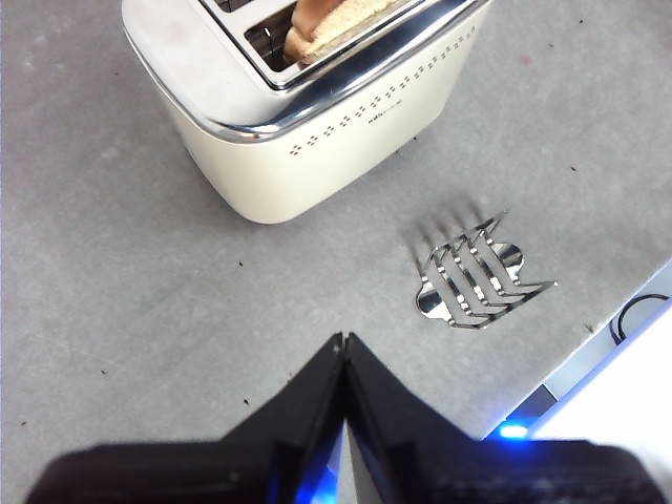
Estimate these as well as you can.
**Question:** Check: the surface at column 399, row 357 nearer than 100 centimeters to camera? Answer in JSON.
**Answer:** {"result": true}

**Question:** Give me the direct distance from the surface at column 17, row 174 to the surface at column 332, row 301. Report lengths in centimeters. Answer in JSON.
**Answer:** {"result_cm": 32.6}

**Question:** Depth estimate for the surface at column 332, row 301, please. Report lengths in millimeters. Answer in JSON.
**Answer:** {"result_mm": 444}

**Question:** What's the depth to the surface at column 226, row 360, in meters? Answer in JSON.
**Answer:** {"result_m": 0.423}

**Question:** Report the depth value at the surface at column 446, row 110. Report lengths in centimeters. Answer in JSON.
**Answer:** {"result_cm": 51.0}

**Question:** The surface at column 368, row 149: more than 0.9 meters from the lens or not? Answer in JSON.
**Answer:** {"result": false}

